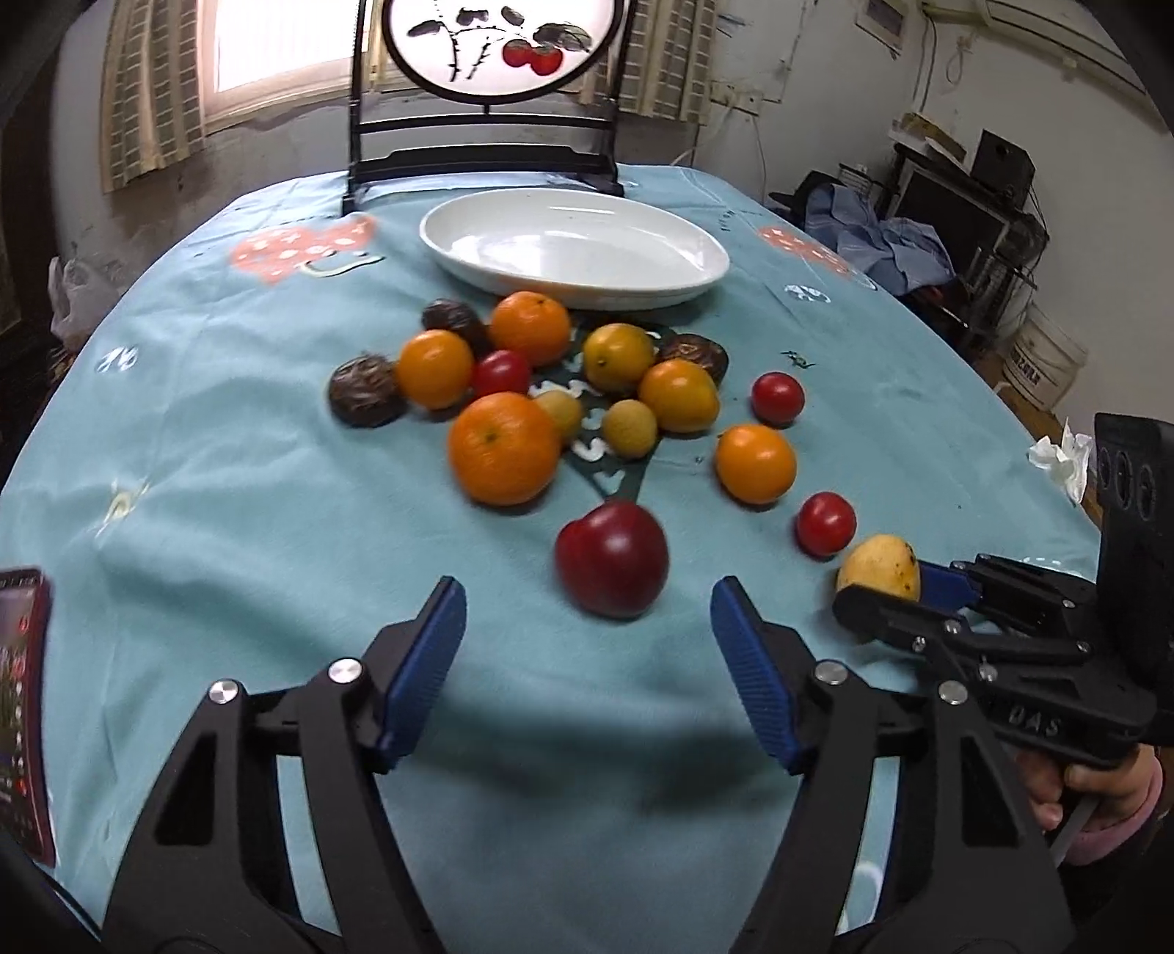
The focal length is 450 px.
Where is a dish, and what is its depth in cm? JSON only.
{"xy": [573, 246], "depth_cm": 37.0}
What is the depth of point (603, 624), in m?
0.152
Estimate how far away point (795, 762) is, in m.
0.060
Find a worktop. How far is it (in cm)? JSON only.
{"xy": [221, 470], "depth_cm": 16.6}
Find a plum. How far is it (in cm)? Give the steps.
Pixel: (611, 558)
Endpoints: (564, 592), (664, 534)
Span in pixels = sqrt((664 - 564)**2 + (592 - 534)**2) = 116 px
True span ~ 3.8 cm
Depth = focal length * true span / span in pixels = 450 * 3.8 / 116 = 14.7 cm
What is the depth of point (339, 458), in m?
0.185
